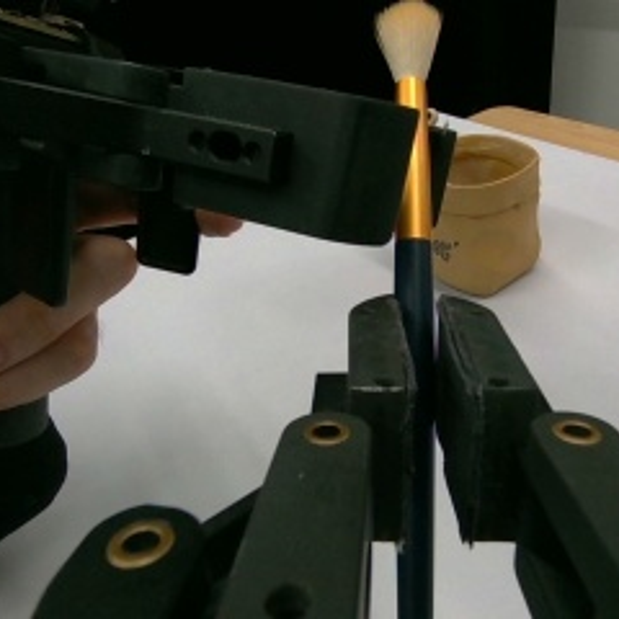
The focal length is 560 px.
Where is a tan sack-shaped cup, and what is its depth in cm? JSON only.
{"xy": [488, 225], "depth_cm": 31.7}
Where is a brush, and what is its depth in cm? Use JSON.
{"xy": [403, 32], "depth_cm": 10.2}
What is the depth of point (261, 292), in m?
0.393
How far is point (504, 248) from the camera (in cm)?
32.8
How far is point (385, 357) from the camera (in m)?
0.081
